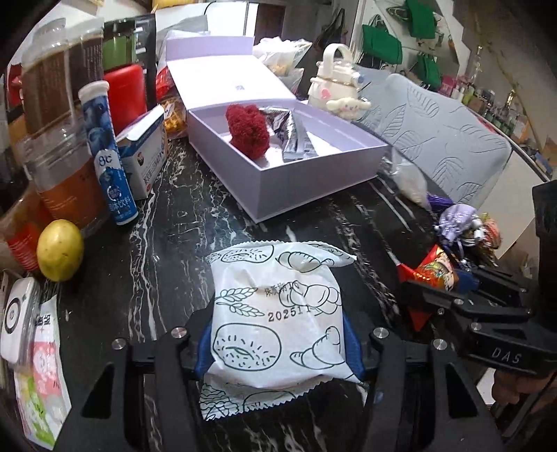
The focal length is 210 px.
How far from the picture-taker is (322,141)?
36.0cm

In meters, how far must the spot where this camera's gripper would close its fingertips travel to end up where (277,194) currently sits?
0.100

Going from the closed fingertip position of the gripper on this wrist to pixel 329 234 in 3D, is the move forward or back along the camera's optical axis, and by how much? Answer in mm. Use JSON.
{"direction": "forward", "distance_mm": 81}

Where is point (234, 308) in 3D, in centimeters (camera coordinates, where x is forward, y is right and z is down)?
(8.1, -1.7, 2.9)

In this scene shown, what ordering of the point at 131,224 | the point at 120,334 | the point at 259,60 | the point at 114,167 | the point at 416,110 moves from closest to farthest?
the point at 120,334
the point at 114,167
the point at 131,224
the point at 259,60
the point at 416,110

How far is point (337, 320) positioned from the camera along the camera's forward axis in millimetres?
87

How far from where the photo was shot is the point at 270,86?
0.359 metres

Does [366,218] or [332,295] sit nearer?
[332,295]

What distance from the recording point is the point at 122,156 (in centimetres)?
16.4

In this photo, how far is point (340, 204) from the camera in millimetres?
245

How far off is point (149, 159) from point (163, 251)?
0.124 m

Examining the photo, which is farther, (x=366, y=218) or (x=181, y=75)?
(x=181, y=75)

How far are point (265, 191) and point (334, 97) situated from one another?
0.270m

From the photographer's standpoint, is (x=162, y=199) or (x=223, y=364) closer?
(x=223, y=364)

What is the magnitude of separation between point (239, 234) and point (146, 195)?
12.5cm

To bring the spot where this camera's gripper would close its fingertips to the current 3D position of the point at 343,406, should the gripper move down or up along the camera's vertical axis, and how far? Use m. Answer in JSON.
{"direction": "down", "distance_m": 0.082}

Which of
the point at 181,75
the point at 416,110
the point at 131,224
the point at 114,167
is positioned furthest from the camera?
the point at 416,110

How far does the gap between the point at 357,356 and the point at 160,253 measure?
17.2cm

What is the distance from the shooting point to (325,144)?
1.158 feet

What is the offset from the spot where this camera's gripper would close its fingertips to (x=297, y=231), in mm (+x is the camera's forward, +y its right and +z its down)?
(78, 20, -39)

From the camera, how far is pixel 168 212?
0.205 metres

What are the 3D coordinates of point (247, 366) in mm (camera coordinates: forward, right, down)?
(68, -11, 49)

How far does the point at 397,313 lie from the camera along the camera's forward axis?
15.8 cm

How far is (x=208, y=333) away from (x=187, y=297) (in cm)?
8.2

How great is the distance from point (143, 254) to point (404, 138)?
2.185 feet

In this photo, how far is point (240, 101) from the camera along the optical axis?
31.5 centimetres

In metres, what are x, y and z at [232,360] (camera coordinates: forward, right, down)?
(0.069, -0.017, 0.046)
